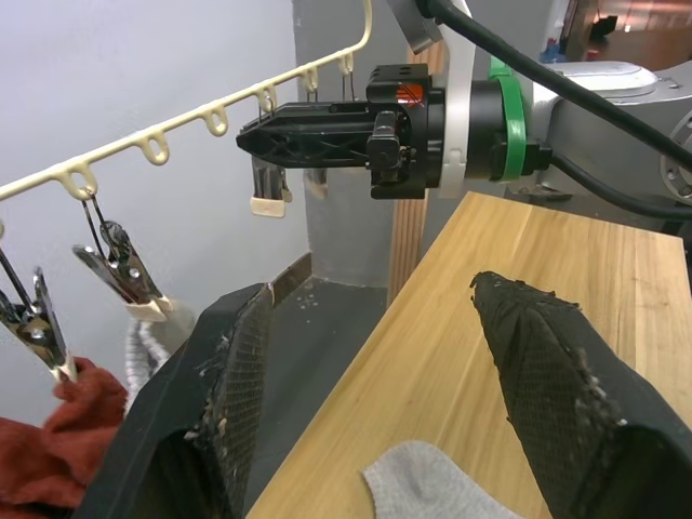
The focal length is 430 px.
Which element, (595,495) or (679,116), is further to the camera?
(679,116)

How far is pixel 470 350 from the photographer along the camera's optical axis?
40.4cm

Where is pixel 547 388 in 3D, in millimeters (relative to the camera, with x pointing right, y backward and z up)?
(34, -71, -22)

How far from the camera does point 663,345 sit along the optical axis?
1.311ft

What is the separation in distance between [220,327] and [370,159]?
0.116 m

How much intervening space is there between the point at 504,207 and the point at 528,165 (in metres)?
0.455

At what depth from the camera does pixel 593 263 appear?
1.631 ft

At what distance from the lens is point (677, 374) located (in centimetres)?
37.3

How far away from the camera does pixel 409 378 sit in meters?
0.381

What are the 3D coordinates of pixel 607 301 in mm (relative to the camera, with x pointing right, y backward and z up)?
(281, -448, -45)

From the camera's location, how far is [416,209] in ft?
1.965

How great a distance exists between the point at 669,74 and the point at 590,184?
0.057m

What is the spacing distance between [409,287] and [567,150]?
12.26 inches

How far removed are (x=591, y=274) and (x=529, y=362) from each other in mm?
476

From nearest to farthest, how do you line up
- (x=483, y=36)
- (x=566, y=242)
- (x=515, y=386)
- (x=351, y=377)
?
(x=515, y=386) < (x=483, y=36) < (x=351, y=377) < (x=566, y=242)

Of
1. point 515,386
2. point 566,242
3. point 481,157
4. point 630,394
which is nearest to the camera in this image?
point 630,394

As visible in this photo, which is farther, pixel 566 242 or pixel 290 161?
pixel 566 242

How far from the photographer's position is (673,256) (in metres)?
0.509

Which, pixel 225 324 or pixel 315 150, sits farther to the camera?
pixel 315 150

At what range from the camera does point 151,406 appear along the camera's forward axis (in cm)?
6.2

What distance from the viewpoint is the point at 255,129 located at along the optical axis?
192 mm

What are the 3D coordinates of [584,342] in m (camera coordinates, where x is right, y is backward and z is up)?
(0.039, -0.068, -0.014)

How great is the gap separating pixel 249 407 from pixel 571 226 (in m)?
0.582
